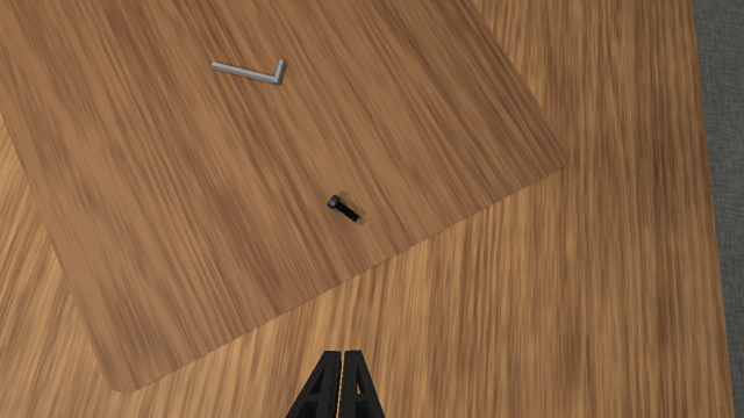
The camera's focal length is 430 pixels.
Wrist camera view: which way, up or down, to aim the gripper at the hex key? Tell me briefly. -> Move the hand up.
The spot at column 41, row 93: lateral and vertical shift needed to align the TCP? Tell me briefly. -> About 0.272 metres left and 0.083 metres up.
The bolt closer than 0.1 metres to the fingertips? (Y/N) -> N
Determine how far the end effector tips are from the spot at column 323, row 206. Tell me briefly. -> My estimate: 0.241 metres.
